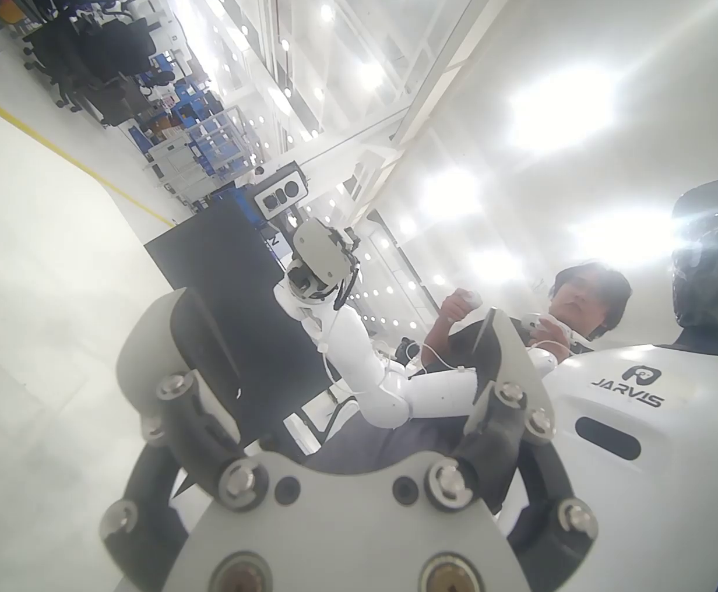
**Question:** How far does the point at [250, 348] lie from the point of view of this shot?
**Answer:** The camera is 0.86 m from the point at [250, 348].

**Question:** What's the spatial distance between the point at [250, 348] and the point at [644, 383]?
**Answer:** It comes to 0.87 m.

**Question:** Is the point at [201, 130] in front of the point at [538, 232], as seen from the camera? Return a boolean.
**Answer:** false

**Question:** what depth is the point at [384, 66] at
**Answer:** It's roughly 4.02 m from the lens.

